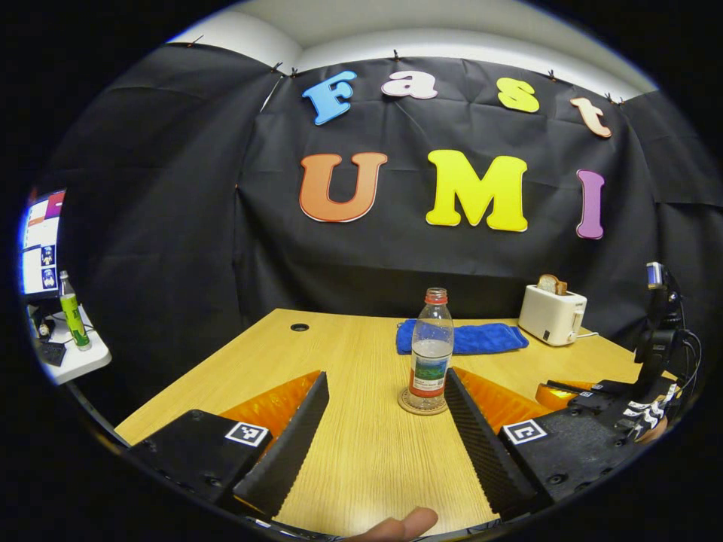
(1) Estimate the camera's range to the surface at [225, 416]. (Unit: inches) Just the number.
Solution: 3.1
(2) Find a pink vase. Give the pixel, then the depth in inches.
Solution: No pink vase in view.
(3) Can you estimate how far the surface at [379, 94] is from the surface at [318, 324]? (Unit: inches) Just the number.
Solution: 38.2
